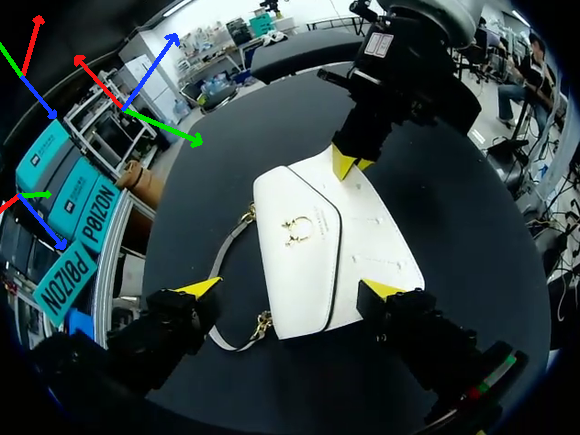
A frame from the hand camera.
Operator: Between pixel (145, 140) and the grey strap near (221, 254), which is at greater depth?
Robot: pixel (145, 140)
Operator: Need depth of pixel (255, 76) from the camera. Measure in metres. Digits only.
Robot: 0.831
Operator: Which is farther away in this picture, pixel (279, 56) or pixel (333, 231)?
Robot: pixel (279, 56)
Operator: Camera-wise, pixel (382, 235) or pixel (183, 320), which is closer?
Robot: pixel (183, 320)
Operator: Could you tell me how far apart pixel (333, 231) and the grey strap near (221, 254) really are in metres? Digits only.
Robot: 0.176
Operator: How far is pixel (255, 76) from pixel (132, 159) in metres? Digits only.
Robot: 3.329
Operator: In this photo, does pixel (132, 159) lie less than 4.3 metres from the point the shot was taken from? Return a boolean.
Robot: True
